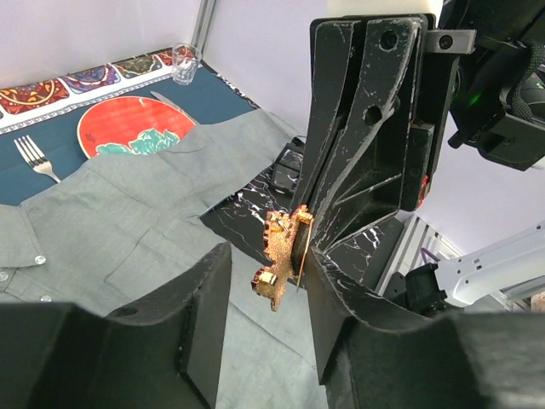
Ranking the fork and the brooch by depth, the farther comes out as the fork.
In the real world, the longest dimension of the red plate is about 0.213 meters.
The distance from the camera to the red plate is 0.615 meters.
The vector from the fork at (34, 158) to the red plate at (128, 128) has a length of 0.159 meters.
